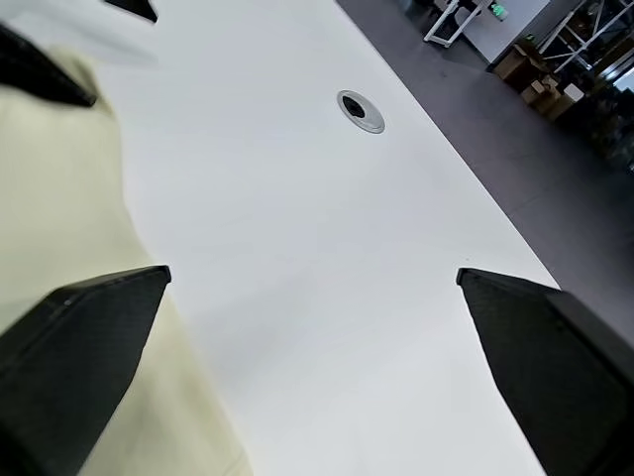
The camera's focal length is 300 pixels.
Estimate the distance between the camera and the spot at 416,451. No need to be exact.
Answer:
roughly 16 cm
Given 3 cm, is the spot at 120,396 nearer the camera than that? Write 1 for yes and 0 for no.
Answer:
0
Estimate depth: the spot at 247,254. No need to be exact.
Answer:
roughly 17 cm
